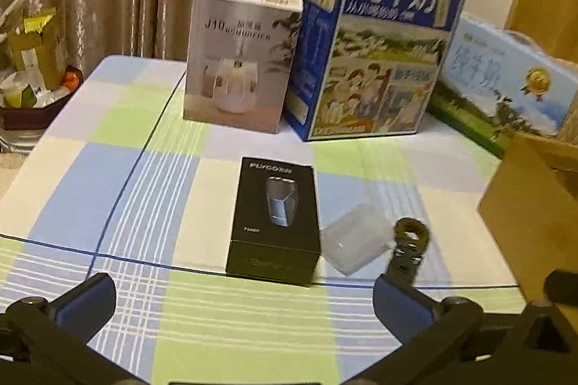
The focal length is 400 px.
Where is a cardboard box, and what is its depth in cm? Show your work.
Position in the image: (275, 243)
Edge pixels: (234, 215), (319, 227)
Span in pixels = √((319 - 234)² + (227 - 215)²) = 86 px
Actual span ≈ 7.7 cm
Depth = focal length × actual span / span in pixels = 400 × 7.7 / 86 = 35.8 cm
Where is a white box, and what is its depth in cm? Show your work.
Position in the image: (242, 35)
Edge pixels: (189, 44), (290, 62)
Span in pixels = √((290 - 189)² + (62 - 44)²) = 103 px
Actual span ≈ 12.9 cm
Depth = focal length × actual span / span in pixels = 400 × 12.9 / 103 = 50.1 cm
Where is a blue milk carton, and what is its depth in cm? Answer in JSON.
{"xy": [381, 11], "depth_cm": 44.3}
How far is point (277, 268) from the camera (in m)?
0.340
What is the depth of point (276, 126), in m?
0.537
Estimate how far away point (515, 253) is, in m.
0.389
